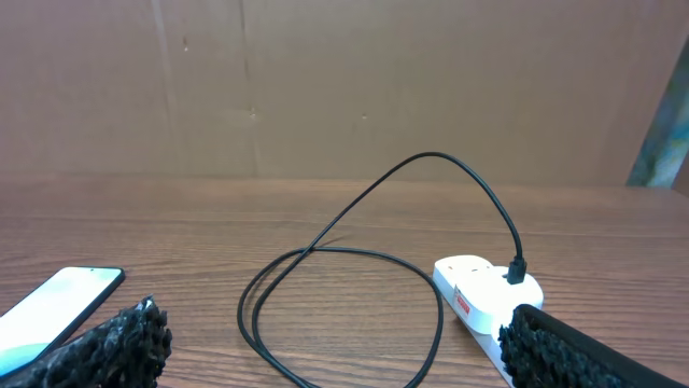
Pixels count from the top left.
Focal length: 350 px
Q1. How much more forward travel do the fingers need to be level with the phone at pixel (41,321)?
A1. The phone at pixel (41,321) lies ahead of the gripper tips, along the gripper axis, by 16.7 centimeters.

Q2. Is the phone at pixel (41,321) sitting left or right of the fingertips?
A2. The lateral correction needed for the phone at pixel (41,321) is to the left.

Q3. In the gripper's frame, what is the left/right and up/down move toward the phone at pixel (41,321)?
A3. To line the gripper up with the phone at pixel (41,321) in its own frame, it should move 27.8 centimeters to the left and 17.0 centimeters down.

